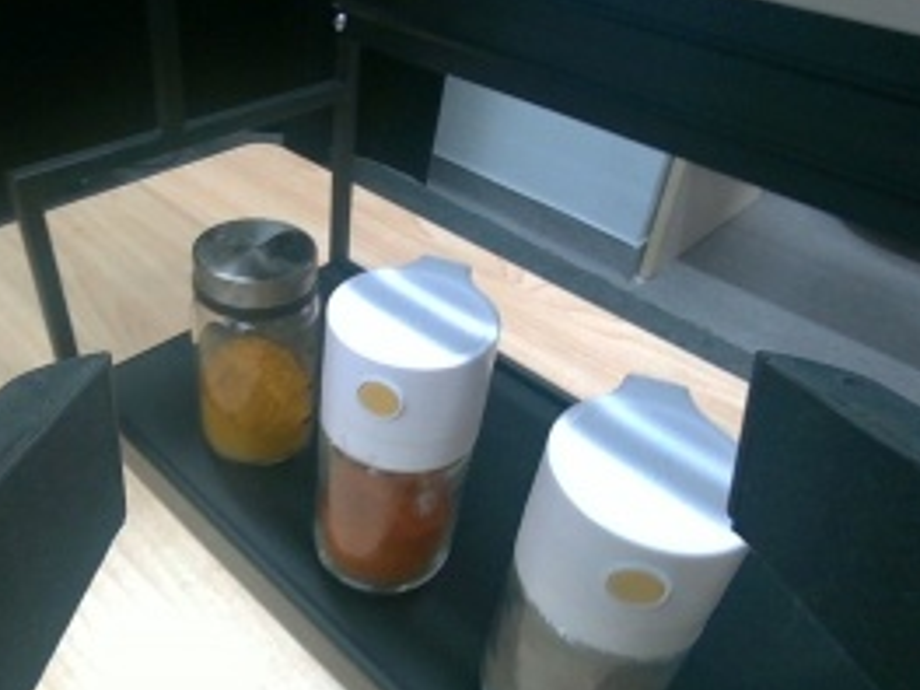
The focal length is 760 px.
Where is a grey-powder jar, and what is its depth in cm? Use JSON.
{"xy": [610, 565], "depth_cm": 19.5}
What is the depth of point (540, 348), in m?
0.476
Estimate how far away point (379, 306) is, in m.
0.254
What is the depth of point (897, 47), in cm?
25.5
